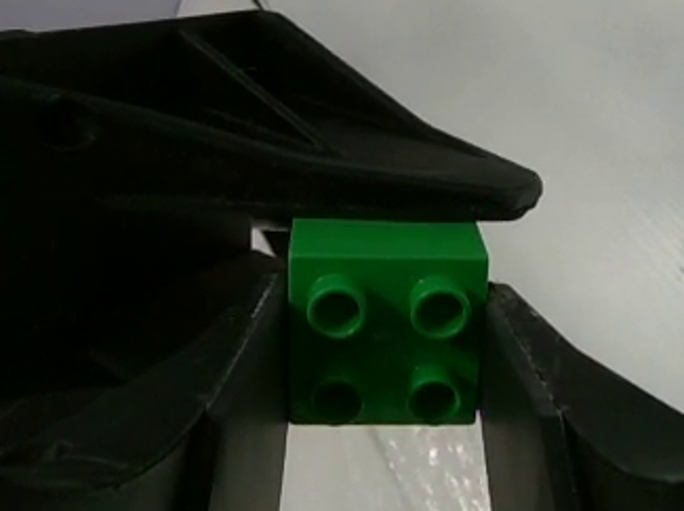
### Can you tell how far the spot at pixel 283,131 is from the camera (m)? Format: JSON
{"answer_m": 0.137}

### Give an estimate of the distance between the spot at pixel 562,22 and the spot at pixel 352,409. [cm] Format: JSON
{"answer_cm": 32.7}

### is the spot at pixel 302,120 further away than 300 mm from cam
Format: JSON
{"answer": false}

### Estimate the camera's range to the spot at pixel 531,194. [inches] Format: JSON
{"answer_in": 5.3}

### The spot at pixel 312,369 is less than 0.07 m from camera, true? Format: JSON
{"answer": false}

